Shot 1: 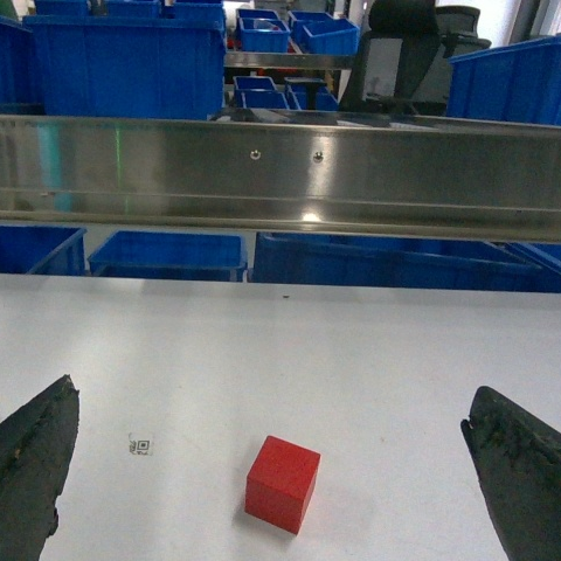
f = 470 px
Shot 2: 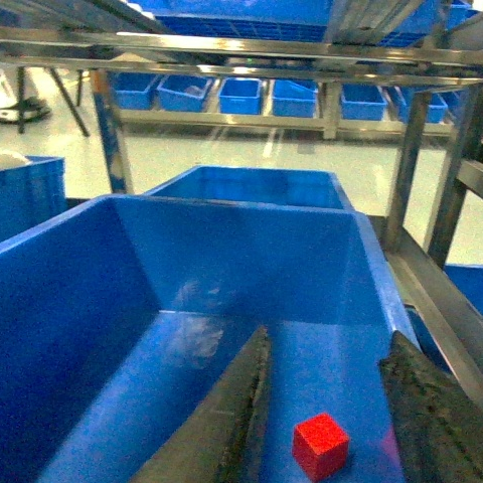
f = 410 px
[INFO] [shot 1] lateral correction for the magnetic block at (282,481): right
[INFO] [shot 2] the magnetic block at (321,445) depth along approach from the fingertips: 5 in
